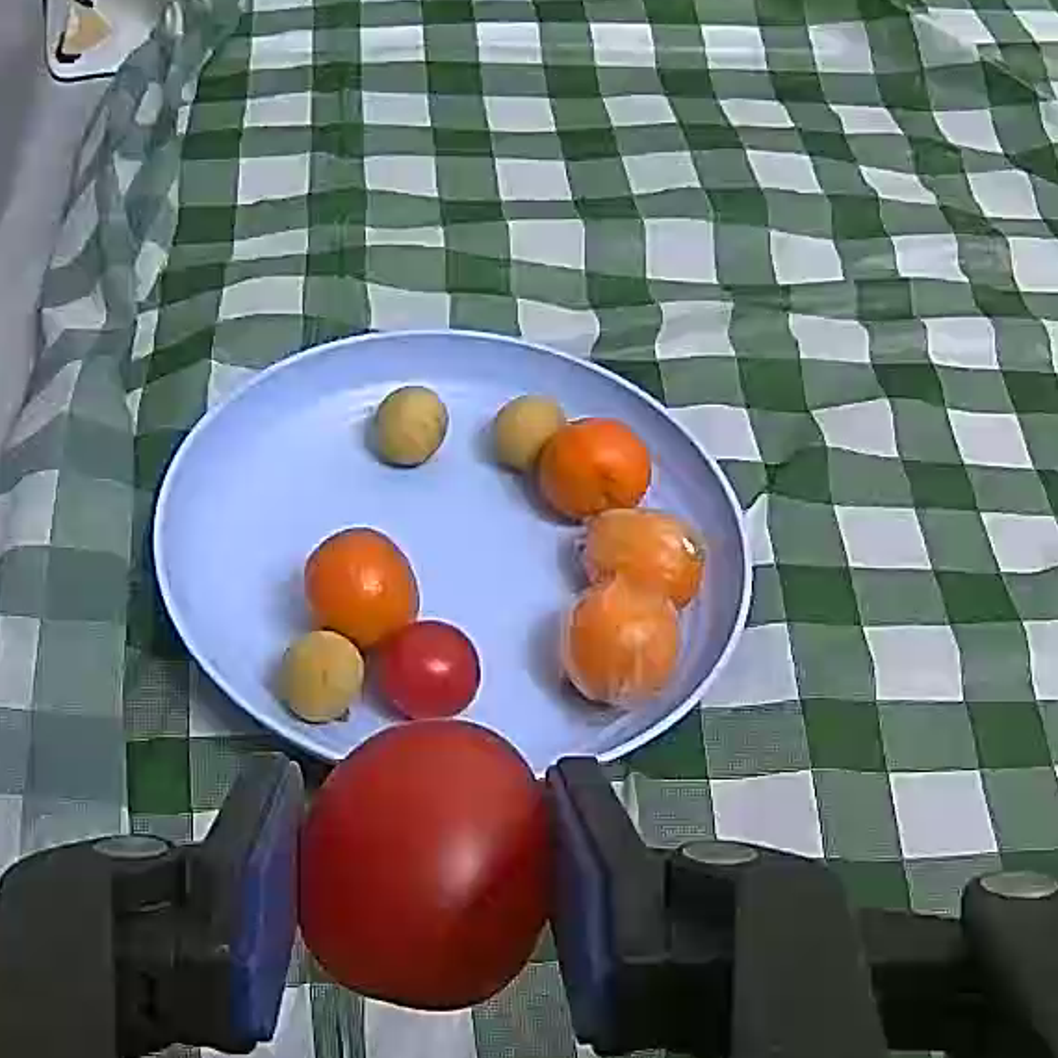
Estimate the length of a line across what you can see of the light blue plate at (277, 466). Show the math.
Actual span ≈ 19.8 cm
Opposite edges: (152, 531), (749, 562)
Span in the image = sqrt((749 - 152)^2 + (562 - 531)^2) = 598 px
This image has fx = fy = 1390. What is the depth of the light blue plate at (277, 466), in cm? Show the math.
Distance from the camera = focal length * actual span / span in the image = 1390 * 19.8 / 598 = 46.0 cm
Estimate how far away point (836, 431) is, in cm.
52.7
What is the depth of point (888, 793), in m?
0.41
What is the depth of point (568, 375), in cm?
51.3
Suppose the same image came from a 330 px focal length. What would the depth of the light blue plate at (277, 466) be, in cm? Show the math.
Distance from the camera = focal length * actual span / span in the image = 330 * 19.8 / 598 = 10.9 cm
